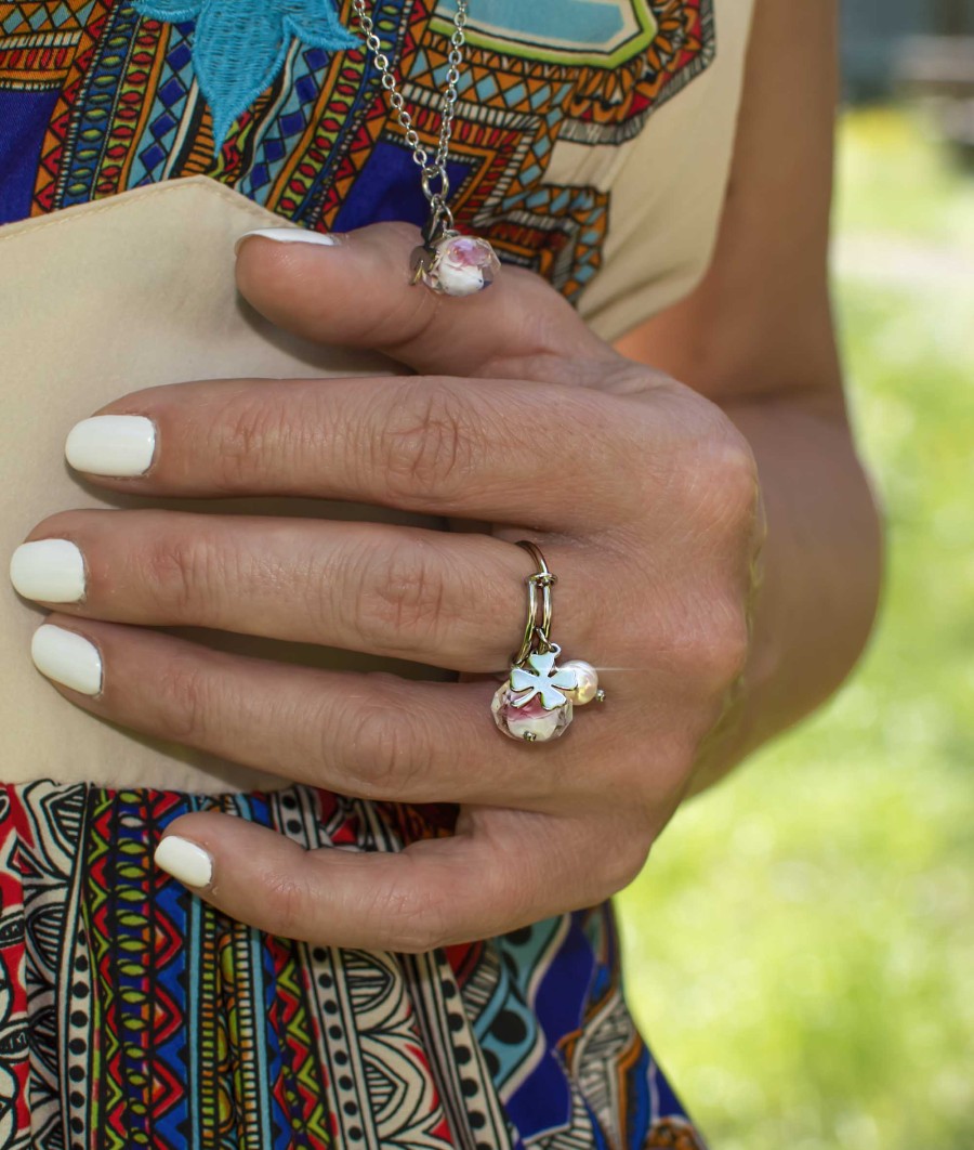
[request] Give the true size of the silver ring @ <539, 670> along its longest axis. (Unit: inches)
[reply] 1.1
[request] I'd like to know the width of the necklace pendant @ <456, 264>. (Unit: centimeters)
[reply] 1.2
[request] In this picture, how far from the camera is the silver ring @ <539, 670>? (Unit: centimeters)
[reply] 26.8
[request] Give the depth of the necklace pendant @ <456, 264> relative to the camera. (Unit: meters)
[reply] 0.268
